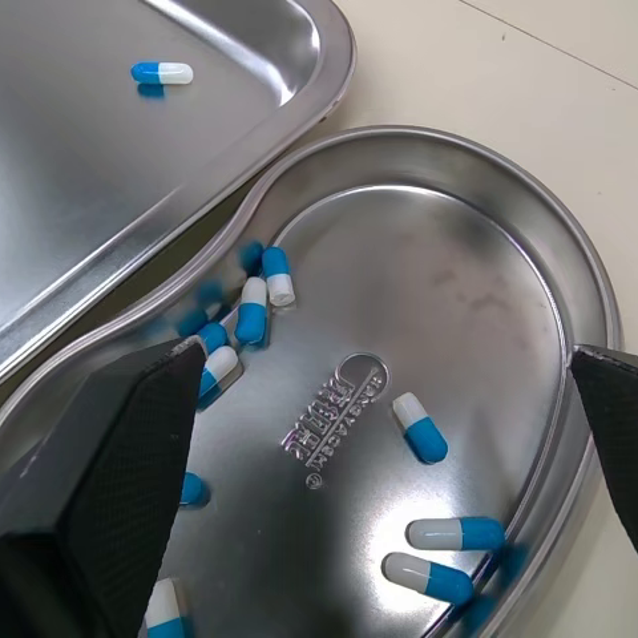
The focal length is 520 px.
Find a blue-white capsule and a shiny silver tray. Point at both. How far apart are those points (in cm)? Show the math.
Blue-white capsule: at (445, 584), depth ≈ 11.9 cm
Shiny silver tray: at (439, 265), depth ≈ 16.6 cm
Difference in the image plane ≈ 7.9 cm
Depth difference = 16.6 - 11.9 = 4.7 cm
Straight-line distance = √(difference in the image plane² + depth difference²) = √(7.9² + 4.7²) = 9.2 cm
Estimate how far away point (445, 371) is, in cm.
15.1
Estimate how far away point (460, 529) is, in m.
0.13
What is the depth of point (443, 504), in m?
0.13
